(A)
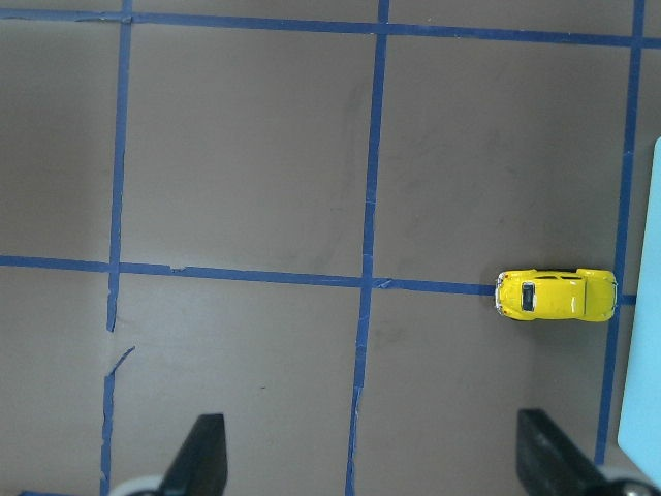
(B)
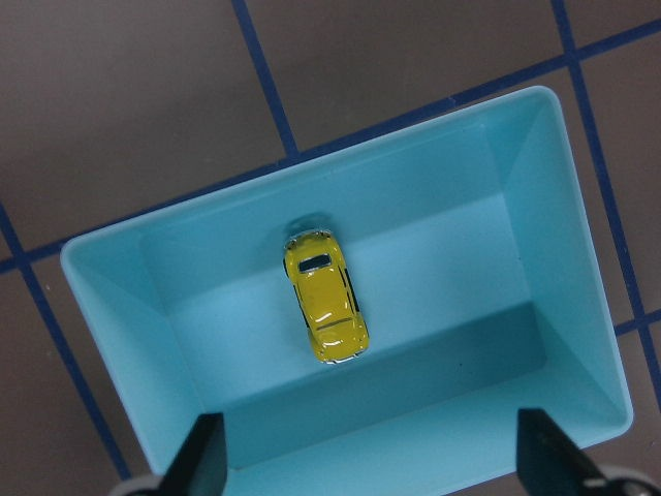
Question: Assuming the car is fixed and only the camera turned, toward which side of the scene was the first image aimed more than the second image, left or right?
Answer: left

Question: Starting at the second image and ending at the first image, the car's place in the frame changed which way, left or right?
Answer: right

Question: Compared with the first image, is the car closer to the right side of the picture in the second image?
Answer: no

